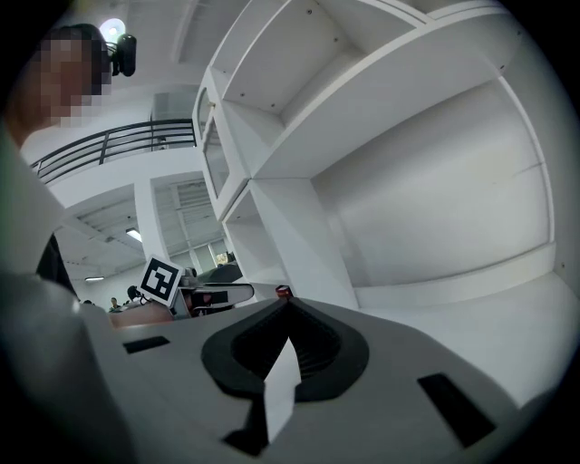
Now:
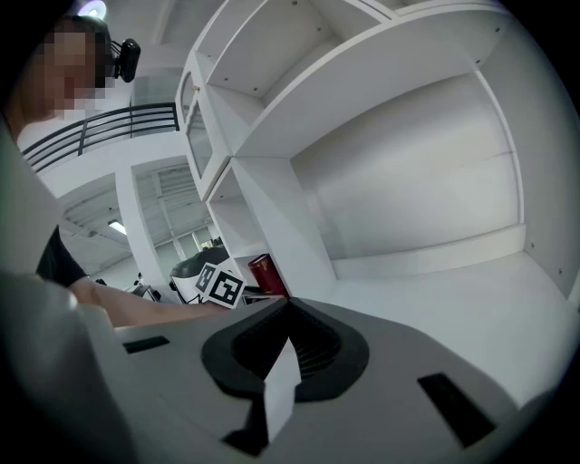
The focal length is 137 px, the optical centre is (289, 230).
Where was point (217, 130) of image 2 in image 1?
[234, 149]
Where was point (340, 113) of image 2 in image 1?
[366, 131]
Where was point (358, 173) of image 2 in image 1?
[384, 194]
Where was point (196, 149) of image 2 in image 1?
[212, 166]
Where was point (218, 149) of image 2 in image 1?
[236, 170]
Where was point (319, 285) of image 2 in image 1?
hidden
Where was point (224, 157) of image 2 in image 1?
[242, 179]
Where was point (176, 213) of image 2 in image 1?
[193, 225]
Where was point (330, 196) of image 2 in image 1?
[353, 218]
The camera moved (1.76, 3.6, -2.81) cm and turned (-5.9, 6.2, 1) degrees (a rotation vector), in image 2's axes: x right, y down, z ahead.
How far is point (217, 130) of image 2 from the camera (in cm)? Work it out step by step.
Same point in image 1: (234, 149)
Lens distortion: too large to triangulate
Depth ≈ 28.6 cm
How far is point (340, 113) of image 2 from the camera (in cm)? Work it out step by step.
Same point in image 1: (366, 131)
Lens distortion: too large to triangulate
Depth ≈ 27.0 cm
